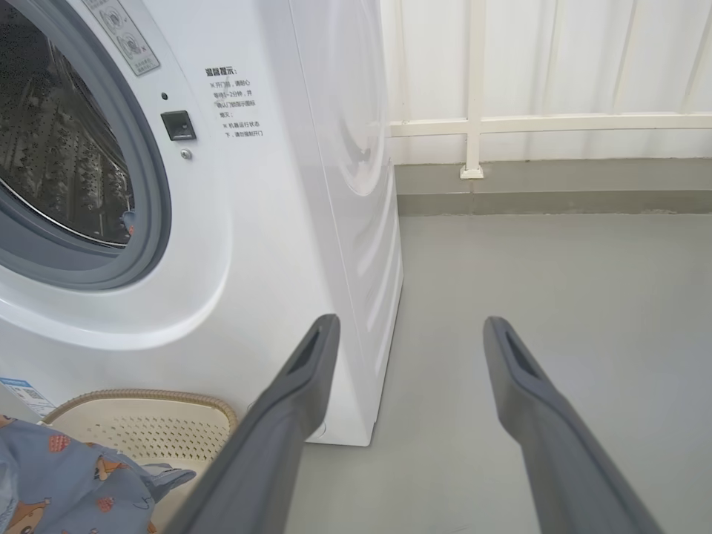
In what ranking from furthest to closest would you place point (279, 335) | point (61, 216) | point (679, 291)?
1. point (679, 291)
2. point (61, 216)
3. point (279, 335)

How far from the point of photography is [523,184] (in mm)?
984

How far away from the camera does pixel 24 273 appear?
17.96 inches

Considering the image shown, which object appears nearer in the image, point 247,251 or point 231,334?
point 247,251

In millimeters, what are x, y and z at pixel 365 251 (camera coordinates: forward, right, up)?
(470, 14, 19)

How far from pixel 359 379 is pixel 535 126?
2.821ft

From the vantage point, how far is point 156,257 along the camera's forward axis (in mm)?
396

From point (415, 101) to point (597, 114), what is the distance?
0.496 metres

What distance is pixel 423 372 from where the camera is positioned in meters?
0.609

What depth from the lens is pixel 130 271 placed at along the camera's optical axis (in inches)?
16.09

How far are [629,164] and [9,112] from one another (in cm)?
137.4

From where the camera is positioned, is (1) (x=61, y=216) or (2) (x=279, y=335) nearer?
(2) (x=279, y=335)

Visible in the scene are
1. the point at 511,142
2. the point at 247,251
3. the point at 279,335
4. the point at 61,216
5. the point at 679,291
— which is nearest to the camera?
the point at 247,251

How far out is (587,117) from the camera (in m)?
0.901

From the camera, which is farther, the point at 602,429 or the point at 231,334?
the point at 602,429

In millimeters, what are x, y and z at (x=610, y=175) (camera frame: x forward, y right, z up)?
(959, 734, 266)

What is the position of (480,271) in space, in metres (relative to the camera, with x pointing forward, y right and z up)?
(0.808, 0.287, -0.012)

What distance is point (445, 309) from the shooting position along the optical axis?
727mm

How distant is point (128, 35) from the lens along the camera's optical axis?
0.268 meters

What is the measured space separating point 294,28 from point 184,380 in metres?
0.423

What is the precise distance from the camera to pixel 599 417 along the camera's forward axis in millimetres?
479

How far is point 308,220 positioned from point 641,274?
761mm

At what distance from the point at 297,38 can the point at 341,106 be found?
0.098 m
